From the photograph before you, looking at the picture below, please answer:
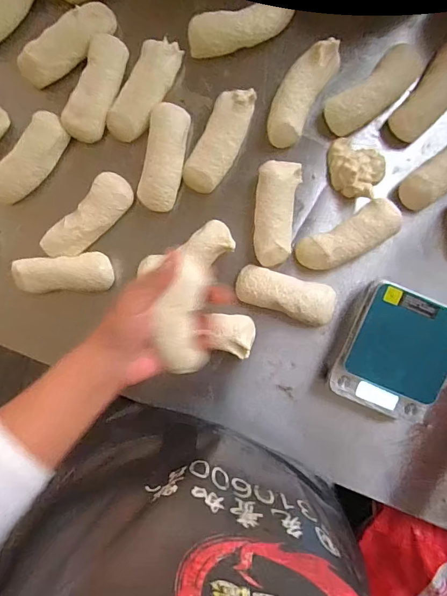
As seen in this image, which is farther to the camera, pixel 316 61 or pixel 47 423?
pixel 316 61

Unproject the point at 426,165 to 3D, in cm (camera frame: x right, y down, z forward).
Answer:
(21.4, -13.9, 42.8)

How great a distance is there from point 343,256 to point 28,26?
1.402 feet

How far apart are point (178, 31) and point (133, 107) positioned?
0.14m

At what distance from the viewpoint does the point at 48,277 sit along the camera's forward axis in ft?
1.44

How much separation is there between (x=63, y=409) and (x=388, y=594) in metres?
0.48

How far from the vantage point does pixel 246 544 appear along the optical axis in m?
0.24

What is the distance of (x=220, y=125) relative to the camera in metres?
0.43

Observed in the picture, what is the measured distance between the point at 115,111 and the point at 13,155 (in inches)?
4.63

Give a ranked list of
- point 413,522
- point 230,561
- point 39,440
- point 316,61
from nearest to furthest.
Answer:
1. point 230,561
2. point 39,440
3. point 316,61
4. point 413,522

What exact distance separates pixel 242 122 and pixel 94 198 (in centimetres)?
17.5

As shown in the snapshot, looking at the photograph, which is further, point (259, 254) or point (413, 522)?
point (413, 522)

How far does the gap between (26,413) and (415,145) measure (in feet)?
1.51

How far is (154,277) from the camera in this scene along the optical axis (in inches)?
12.93

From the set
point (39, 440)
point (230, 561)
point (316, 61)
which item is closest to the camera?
point (230, 561)

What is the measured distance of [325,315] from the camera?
0.43 m

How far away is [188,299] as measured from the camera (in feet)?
1.10

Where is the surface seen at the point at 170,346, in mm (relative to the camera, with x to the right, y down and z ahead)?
(-44, 40, 341)

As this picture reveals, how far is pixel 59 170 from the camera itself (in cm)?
46.5

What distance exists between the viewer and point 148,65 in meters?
0.42

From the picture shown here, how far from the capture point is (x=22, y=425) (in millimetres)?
302

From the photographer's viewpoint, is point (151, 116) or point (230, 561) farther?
point (151, 116)

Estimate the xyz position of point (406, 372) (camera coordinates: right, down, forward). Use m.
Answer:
(0.189, 0.077, 0.420)
